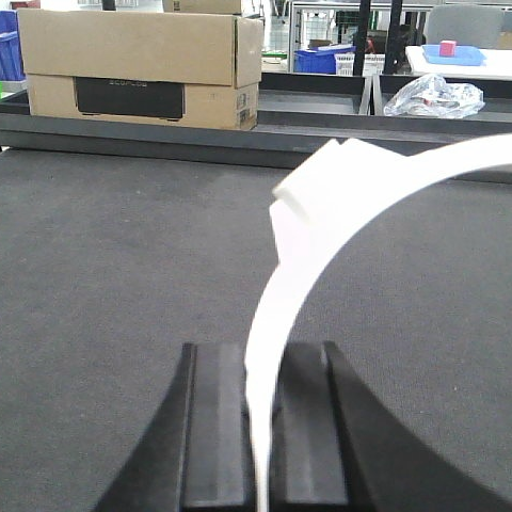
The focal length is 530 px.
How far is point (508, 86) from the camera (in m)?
1.929
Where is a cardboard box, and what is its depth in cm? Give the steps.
Pixel: (142, 64)
Opposite edges: (23, 63), (260, 73)
Apparent span = sqrt((260 - 23)**2 + (73 - 63)**2) = 237 px
True span ~ 51.0 cm
Depth = focal length * true span / apparent span = 530 * 51.0 / 237 = 114.1 cm
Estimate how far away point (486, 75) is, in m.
2.201
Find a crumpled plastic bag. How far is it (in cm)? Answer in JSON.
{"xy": [434, 96], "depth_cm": 181.8}
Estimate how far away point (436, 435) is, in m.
0.510
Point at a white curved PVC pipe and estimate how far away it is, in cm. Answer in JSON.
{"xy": [365, 187], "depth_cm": 11.4}
